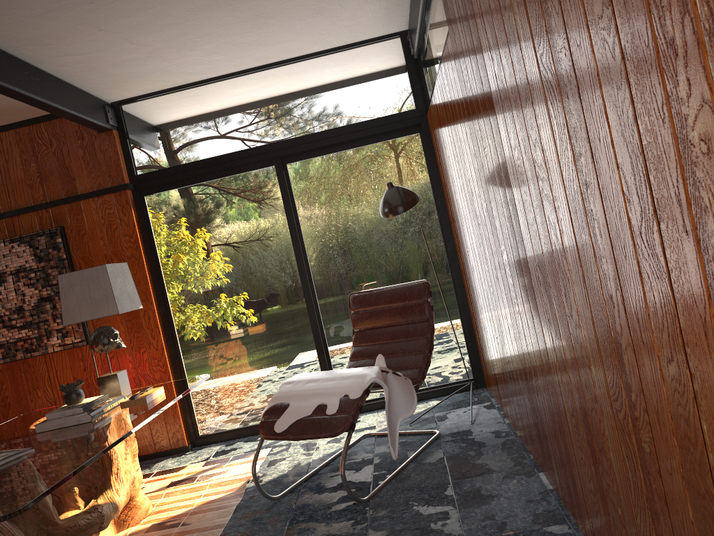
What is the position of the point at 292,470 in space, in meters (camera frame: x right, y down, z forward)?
(-0.37, 1.16, 3.53)

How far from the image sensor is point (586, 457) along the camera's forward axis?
73.7 inches

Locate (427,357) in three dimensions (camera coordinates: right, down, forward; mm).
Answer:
(406, 519, 3585)

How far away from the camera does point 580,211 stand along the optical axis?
140 centimetres

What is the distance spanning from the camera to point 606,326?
140cm

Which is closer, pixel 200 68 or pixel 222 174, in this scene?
pixel 200 68

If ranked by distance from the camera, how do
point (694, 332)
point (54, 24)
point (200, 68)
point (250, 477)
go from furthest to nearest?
point (200, 68) → point (250, 477) → point (54, 24) → point (694, 332)

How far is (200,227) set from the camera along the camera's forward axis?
14.7ft

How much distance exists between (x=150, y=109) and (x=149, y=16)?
1306 millimetres

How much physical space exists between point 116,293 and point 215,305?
122cm

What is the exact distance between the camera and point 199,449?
14.6ft

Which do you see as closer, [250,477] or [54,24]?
[54,24]

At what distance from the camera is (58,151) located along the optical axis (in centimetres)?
443

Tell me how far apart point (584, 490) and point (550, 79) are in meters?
1.32

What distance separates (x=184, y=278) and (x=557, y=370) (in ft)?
10.3

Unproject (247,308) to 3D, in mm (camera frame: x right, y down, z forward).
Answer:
(-796, 296, 4482)

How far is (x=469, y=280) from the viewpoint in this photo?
3961 millimetres

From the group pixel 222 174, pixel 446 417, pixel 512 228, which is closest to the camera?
pixel 512 228

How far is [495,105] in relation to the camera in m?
2.05

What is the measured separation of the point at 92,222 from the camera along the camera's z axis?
444 cm

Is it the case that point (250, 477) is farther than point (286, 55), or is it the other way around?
point (286, 55)

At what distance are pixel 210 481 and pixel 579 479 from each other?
90.8 inches

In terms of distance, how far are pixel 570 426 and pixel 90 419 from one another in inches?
84.0
